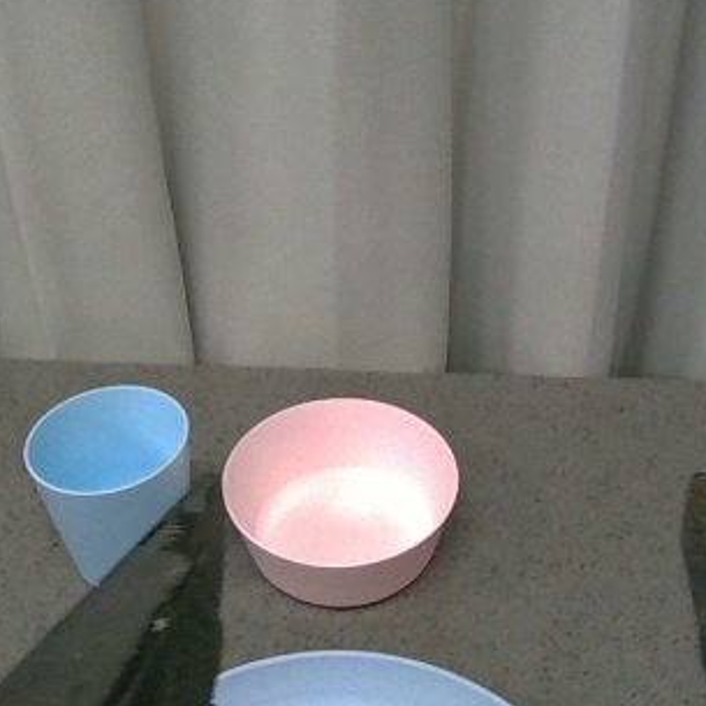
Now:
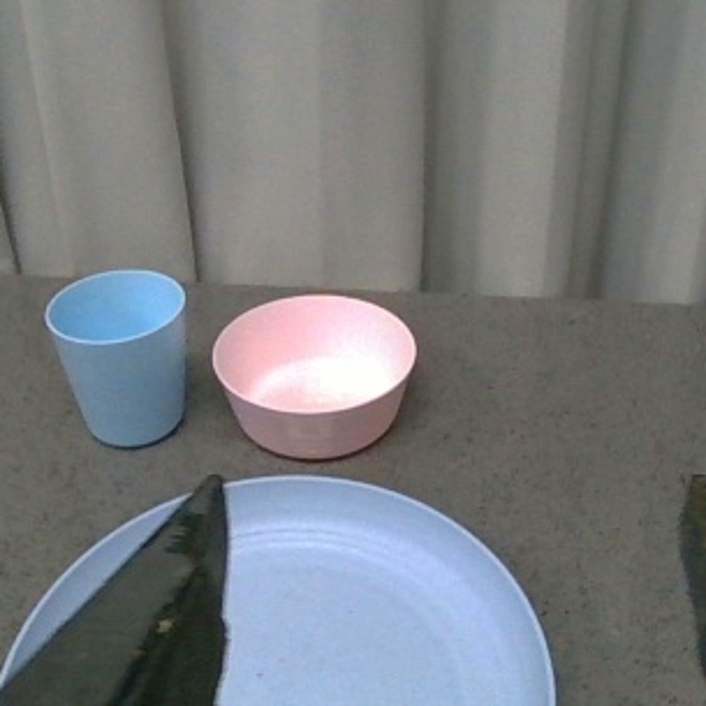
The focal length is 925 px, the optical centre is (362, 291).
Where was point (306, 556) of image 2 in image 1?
out of view
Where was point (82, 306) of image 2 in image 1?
[66, 431]
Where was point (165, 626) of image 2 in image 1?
on the gripper
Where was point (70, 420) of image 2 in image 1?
[57, 556]
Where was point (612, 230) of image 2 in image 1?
[659, 296]
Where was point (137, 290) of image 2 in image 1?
[130, 409]
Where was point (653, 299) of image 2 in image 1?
out of view
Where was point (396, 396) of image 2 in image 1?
[437, 533]
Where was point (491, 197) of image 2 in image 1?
[528, 269]
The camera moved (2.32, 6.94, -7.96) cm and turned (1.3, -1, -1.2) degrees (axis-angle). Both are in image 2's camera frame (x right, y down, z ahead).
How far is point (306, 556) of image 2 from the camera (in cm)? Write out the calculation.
Same point in image 1: out of view, so can't triangulate
Depth ~ 45.5 cm
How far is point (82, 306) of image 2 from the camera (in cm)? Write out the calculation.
Same point in image 1: (66, 431)
Lens distortion: small
Corrected for the turn = (66, 431) rotated by (-1.3, 1, 1.2) degrees = (80, 446)
Disparity in y = 446 - 306 = 140 px
Pixels from centre = 446 - 291 = 155 px
Depth = (focal length * move down - pixels from centre * move ahead) / disparity = (925 * 6.94 - 155 * (-7.96)) / 140 = (6419.5 - (-1233.8)) / 140 = 7653.3 / 140 = 54.7 cm
